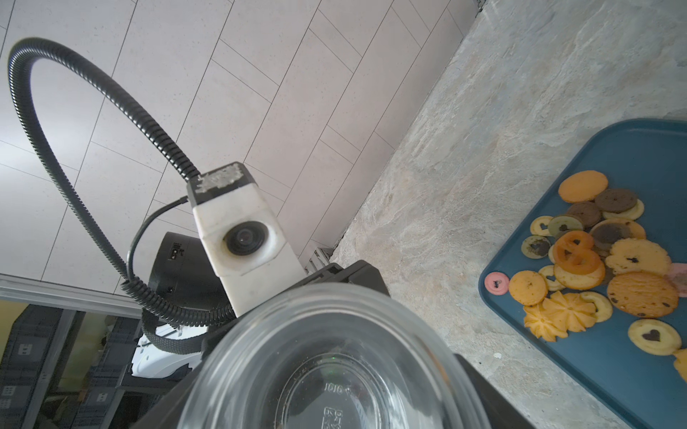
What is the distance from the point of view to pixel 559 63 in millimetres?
383

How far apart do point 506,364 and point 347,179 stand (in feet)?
1.631

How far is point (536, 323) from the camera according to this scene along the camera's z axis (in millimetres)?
295

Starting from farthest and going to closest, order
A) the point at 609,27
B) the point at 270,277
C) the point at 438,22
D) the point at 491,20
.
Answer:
the point at 438,22 > the point at 491,20 > the point at 609,27 > the point at 270,277

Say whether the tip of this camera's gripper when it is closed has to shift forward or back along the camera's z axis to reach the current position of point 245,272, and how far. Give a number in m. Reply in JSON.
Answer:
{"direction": "forward", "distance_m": 0.023}

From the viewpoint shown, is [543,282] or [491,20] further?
[491,20]

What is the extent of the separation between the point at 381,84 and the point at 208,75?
388 millimetres

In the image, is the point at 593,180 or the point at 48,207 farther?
the point at 48,207

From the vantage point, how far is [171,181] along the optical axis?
53.0 centimetres

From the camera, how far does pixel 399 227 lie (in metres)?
0.533

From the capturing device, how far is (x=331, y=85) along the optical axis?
1.836 ft

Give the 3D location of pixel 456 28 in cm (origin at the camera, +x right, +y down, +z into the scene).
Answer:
(30.7, -46.1, 59.7)

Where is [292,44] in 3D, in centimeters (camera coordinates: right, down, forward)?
(-8.3, -35.6, 50.2)

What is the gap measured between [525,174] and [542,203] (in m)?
0.055

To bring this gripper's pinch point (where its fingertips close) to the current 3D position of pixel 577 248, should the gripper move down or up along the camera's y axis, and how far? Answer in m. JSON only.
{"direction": "up", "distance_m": 0.028}

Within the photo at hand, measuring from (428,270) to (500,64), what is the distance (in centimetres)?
39.7

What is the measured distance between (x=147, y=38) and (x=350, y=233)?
1.809 ft

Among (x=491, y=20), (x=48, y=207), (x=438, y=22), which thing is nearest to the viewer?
(x=48, y=207)

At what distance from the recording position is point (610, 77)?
32.7 cm

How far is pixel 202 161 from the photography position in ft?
1.753

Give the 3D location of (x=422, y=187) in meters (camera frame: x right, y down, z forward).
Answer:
(0.194, -0.081, 0.518)

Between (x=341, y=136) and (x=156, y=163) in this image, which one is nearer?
(x=156, y=163)

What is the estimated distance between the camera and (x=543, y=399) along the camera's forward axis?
11.05 inches

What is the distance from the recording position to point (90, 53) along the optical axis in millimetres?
410

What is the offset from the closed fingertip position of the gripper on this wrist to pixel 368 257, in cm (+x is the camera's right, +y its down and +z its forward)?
(8.5, 1.7, 47.9)

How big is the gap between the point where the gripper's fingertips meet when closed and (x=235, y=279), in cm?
5.9

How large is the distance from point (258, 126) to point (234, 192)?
479mm
